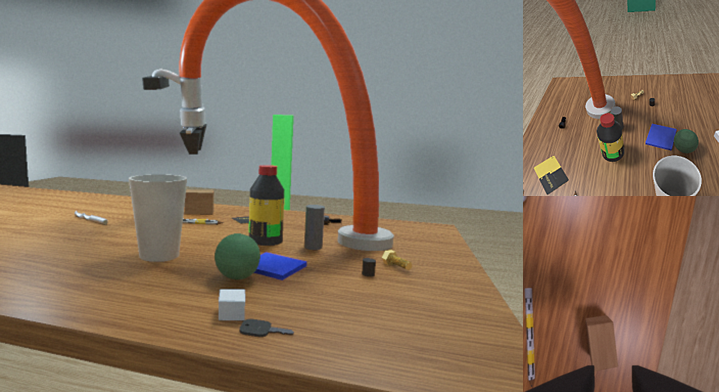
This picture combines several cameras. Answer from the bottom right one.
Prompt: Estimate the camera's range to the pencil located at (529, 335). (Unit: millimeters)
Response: 220 millimeters

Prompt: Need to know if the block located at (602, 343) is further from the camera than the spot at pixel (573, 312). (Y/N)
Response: N

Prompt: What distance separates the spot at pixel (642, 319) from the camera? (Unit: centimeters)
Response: 27 centimeters

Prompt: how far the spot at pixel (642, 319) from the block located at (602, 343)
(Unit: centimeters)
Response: 9 centimeters

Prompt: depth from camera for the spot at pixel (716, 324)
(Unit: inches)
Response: 45 inches

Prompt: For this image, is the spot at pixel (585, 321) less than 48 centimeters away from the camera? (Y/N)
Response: Y

